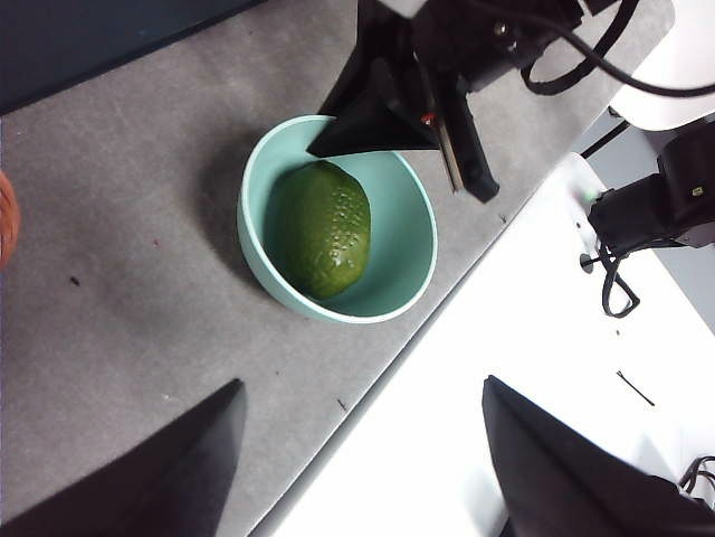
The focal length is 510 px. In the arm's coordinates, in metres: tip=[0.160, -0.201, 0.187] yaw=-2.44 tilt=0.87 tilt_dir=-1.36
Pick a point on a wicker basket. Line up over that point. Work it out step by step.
Wicker basket: pixel (8, 204)
Going straight down, the gripper lands at: (206, 437)
Error right in the image ≈ -0.098 m
Error up in the image ≈ 0.076 m
Image right, in the arm's axes = (cos(yaw), sin(yaw)) = (cos(-2.44), sin(-2.44)) = (-0.764, -0.645)
Image up, in the arm's axes = (-sin(yaw), cos(yaw)) = (0.645, -0.764)
Move = error right * image right + error up * image up = -0.098 * (-0.764, -0.645) + 0.076 * (0.645, -0.764) = (0.124, 0.005) m
New position = tip + move = (0.160, -0.201) + (0.124, 0.005) = (0.284, -0.196) m
Distance to move = sqrt(0.124^2 + 0.005^2) = 0.124 m
Lined up already (within 0.02 m)? 0.124 >= 0.02, so no
